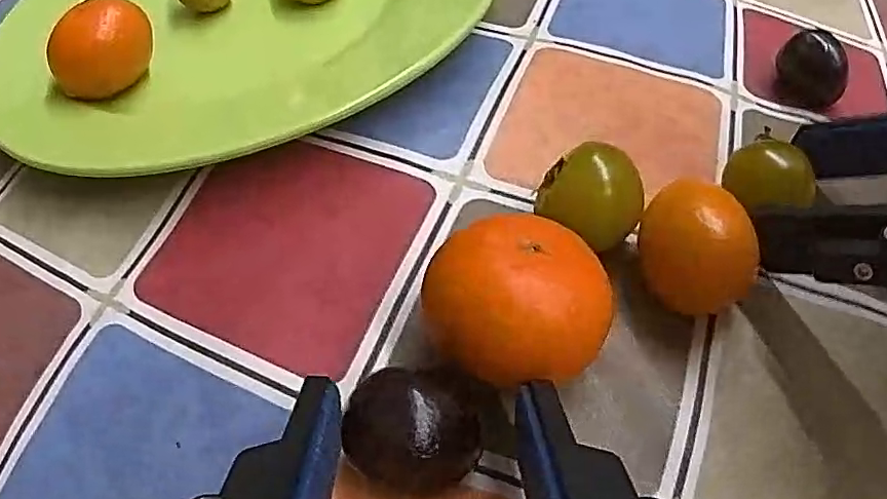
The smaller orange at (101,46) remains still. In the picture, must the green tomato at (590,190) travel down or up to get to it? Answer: up
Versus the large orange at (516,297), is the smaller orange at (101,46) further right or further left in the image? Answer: left
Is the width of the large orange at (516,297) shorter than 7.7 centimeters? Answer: yes
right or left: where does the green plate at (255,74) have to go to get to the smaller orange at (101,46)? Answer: left
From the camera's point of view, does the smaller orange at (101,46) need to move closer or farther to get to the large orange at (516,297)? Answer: closer
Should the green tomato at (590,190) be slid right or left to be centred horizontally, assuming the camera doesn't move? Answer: left
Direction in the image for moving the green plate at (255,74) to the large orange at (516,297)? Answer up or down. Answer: down
